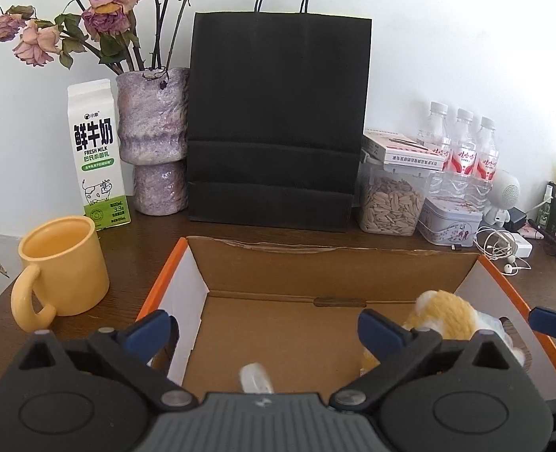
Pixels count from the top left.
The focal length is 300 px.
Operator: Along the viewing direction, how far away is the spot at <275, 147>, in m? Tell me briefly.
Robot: Maybe 0.416 metres.
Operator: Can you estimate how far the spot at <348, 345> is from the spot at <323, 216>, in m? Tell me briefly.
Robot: Best guess: 0.235 metres.
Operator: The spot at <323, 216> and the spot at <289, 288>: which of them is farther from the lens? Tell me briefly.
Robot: The spot at <323, 216>, I'd say.
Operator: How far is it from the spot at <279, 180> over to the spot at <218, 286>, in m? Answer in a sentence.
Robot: That's roughly 0.199 metres.
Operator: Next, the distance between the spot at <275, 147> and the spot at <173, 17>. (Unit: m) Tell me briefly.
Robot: Approximately 0.317 metres.
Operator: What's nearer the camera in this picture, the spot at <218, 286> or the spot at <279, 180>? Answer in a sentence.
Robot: The closer one is the spot at <218, 286>.
